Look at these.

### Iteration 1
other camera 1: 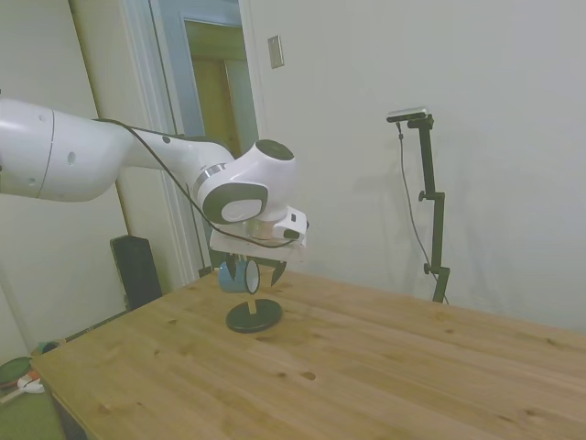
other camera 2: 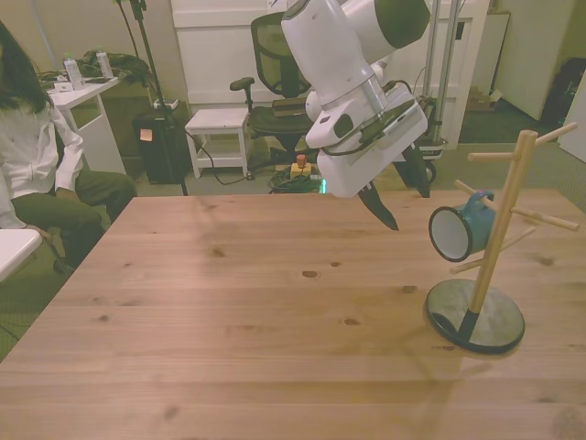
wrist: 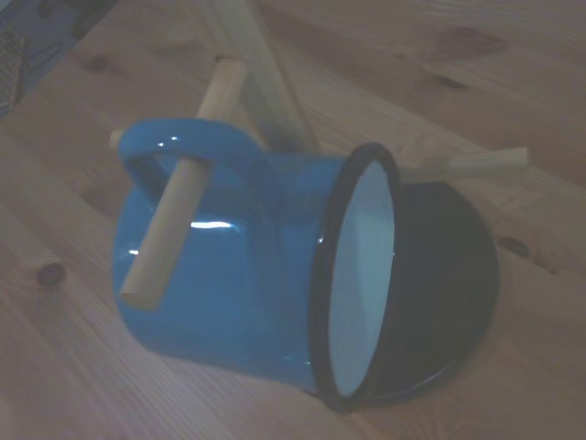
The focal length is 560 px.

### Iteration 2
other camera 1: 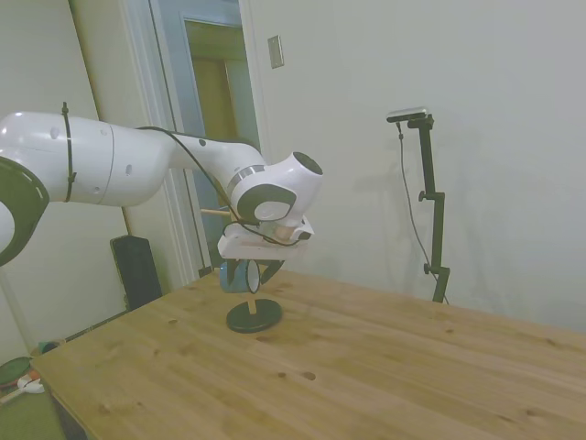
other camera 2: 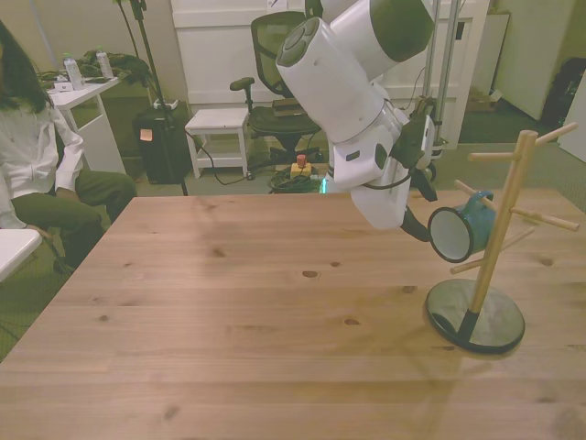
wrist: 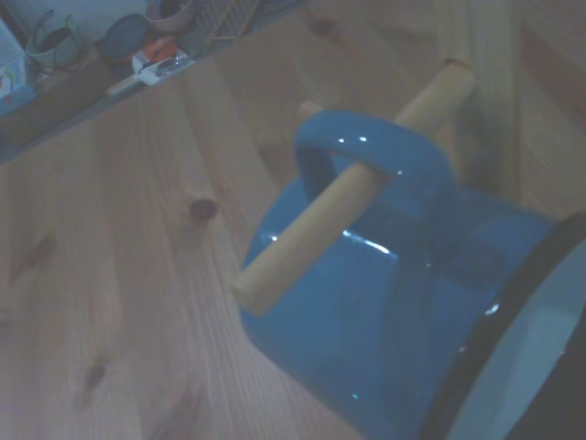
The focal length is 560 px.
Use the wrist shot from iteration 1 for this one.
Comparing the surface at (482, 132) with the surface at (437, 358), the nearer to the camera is the surface at (437, 358).
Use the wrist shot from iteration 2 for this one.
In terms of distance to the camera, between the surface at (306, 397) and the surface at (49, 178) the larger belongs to the surface at (49, 178).
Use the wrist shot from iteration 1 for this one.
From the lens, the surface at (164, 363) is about 356 mm away.
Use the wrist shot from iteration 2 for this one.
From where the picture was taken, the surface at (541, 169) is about 366 mm away.
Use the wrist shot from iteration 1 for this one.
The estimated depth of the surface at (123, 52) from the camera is 504 mm.
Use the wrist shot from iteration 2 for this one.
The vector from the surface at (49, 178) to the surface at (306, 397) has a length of 344 mm.
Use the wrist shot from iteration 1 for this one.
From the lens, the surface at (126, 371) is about 360 mm away.
